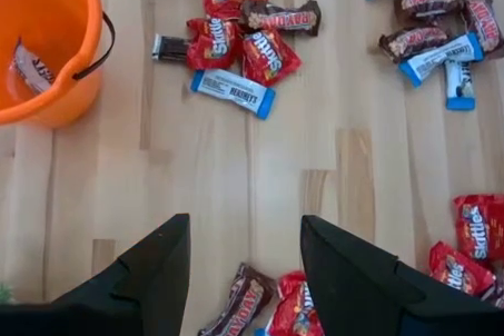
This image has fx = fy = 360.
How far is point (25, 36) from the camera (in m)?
0.372
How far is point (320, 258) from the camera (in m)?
0.090
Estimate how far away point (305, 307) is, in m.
0.359
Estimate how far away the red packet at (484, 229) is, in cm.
39.3
